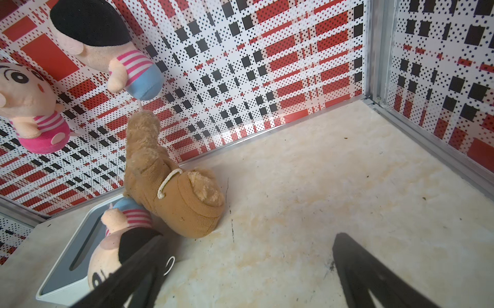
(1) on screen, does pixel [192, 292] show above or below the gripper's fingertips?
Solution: Below
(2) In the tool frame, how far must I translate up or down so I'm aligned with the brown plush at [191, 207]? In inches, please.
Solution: Down by 4.3 inches
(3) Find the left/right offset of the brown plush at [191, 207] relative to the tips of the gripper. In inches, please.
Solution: Left by 3.7 inches
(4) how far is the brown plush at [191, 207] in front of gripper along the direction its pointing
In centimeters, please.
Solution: About 14.6 centimeters
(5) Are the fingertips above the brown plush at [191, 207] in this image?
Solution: No
